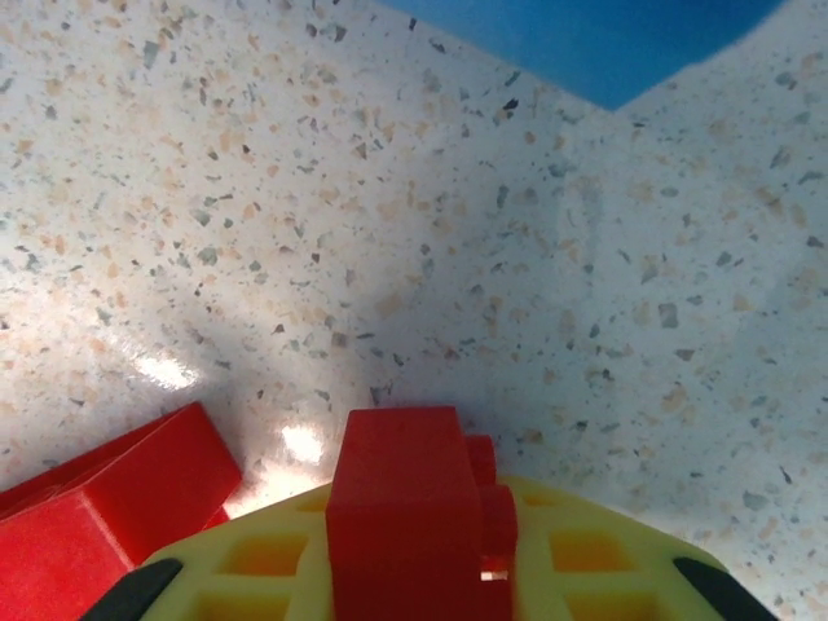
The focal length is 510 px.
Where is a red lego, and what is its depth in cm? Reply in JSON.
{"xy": [421, 520], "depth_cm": 6.5}
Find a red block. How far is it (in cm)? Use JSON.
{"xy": [87, 520], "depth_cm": 7.3}
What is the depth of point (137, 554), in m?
0.076
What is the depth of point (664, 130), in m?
0.081
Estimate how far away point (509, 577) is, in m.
0.068
